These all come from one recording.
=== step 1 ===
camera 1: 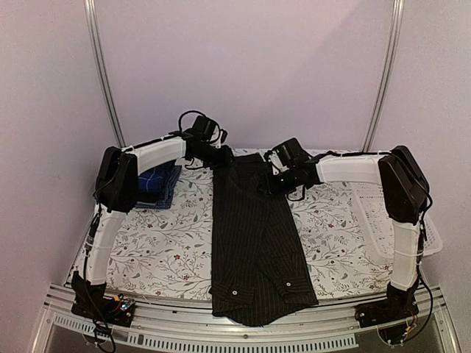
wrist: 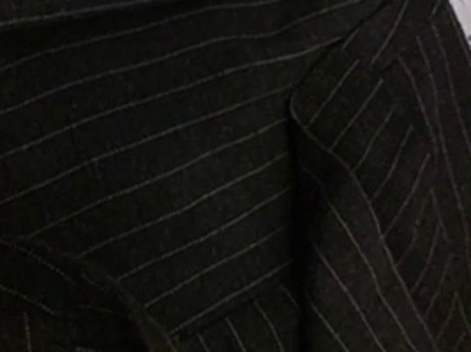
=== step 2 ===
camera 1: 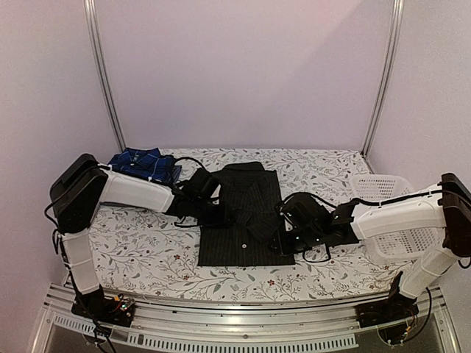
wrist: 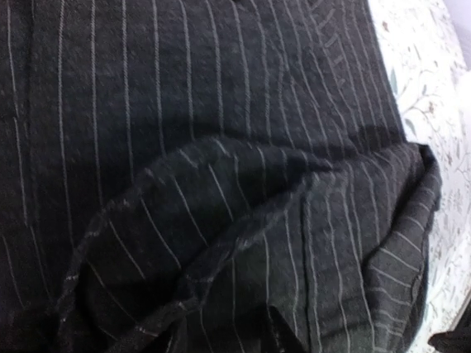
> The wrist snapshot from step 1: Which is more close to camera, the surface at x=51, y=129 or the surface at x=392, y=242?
The closer one is the surface at x=51, y=129.
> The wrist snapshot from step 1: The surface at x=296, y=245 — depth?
It's about 201 millimetres away.
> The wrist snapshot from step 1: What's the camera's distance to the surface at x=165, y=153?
It's about 177 millimetres away.
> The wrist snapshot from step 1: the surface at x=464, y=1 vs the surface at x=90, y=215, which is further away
Probably the surface at x=464, y=1.
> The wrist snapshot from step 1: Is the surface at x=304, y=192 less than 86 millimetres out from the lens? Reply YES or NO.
NO
